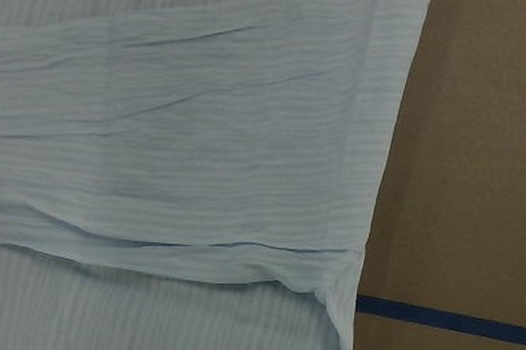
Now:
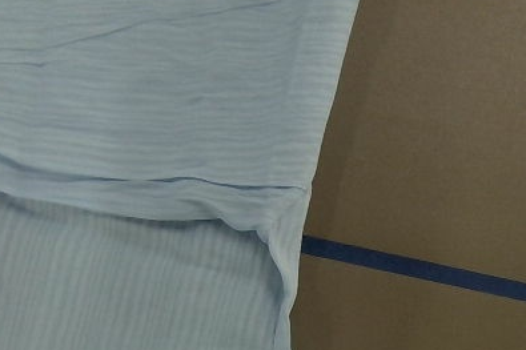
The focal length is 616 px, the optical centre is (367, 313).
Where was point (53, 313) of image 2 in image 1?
out of view
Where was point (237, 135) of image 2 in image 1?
[293, 199]
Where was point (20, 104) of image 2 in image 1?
[87, 173]
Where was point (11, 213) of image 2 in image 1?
[79, 278]
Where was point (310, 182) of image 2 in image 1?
[364, 245]
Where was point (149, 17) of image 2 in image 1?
[208, 88]
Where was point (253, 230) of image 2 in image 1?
[311, 292]
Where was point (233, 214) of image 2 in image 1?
[291, 277]
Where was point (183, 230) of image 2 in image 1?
[242, 292]
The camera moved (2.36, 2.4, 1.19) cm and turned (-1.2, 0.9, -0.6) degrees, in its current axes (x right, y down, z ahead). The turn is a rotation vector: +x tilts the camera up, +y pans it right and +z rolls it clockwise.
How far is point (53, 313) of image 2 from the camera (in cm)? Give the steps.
Match in image 1: out of view, so can't triangulate
Depth by eye ≈ 31.7 cm
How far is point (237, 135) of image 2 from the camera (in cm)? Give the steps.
Match in image 1: (293, 199)
Lens distortion: small
Without the rotation = (293, 199) rotated by (1.2, -0.9, 0.6) degrees = (284, 185)
Shift in y = 185 − 135 = 50 px
Pixels from centre = 185 − 313 = -128 px
Depth = (focal length × move down − pixels from centre × move ahead) ÷ shift = (616 × 2.4 − (-128) × 1.19) ÷ 50 = (1478.4 − (-152.32)) ÷ 50 = 1630.72 ÷ 50 = 32.6 cm
